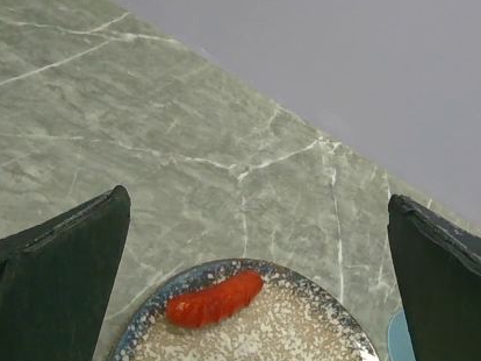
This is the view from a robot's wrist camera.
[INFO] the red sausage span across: 2.7cm
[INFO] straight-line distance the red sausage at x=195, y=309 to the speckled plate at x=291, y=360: 11.0cm
